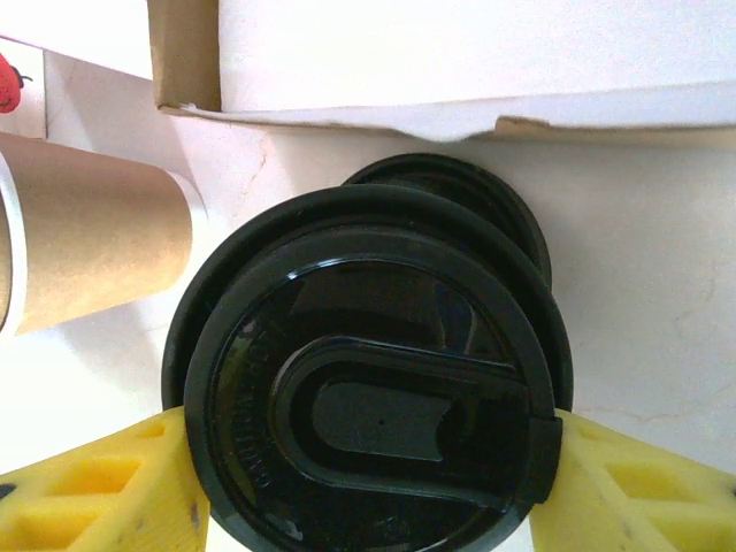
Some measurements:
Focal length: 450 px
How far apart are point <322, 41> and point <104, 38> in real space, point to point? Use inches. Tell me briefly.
About 3.9 inches apart.
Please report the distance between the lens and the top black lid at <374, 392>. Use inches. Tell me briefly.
It's roughly 3.3 inches from the lens.
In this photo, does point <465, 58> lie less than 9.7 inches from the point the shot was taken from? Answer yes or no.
yes
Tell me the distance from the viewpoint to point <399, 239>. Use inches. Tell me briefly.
It's about 3.2 inches away.
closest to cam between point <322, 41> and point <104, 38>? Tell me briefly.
Point <322, 41> is closest.
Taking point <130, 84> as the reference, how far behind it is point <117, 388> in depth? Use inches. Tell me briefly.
1.7 inches behind.
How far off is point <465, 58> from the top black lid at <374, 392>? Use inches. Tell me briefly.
Around 3.7 inches.
